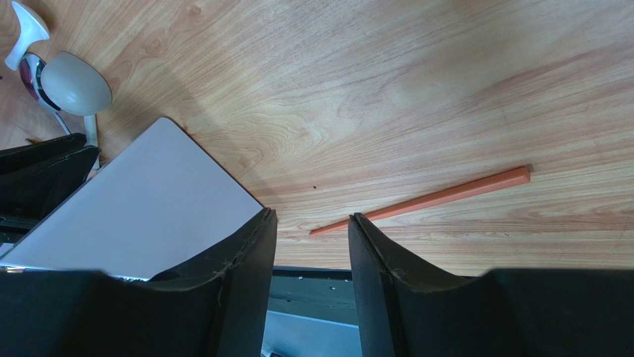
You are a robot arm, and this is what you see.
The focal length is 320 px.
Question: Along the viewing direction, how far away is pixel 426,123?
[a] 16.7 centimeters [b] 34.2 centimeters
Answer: [a]

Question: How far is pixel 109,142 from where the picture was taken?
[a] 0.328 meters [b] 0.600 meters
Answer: [a]

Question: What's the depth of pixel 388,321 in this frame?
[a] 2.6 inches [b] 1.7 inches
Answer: [a]

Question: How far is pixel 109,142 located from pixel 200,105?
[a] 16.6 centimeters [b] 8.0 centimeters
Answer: [a]

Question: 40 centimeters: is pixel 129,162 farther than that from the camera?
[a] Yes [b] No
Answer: [b]

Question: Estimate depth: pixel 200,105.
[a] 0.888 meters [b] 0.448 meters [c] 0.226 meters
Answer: [c]

